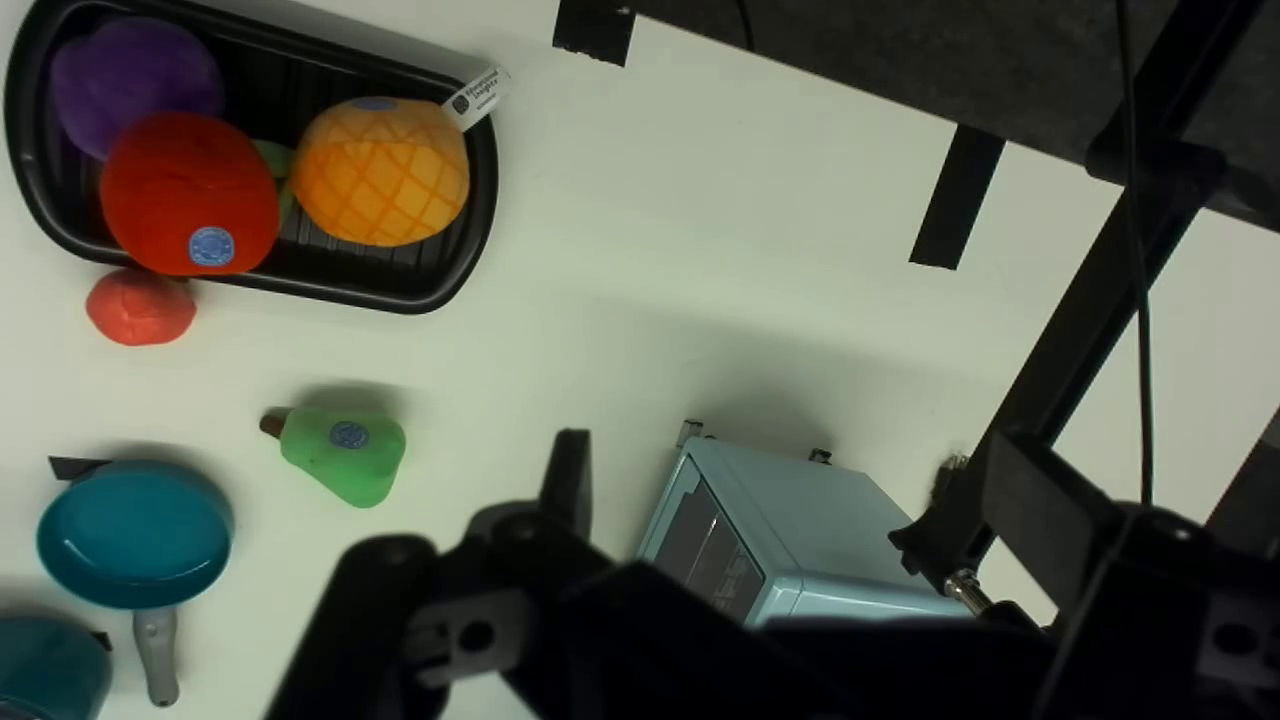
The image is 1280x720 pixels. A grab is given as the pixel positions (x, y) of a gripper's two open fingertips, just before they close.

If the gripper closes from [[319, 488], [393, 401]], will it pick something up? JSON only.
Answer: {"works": true}

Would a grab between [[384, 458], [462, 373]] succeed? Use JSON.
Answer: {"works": false, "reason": "finger_hits_object"}

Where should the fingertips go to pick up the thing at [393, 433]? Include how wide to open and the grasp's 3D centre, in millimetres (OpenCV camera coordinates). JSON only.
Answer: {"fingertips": [[326, 495], [379, 395]], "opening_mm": 87, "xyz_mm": [-204, 60, 516]}

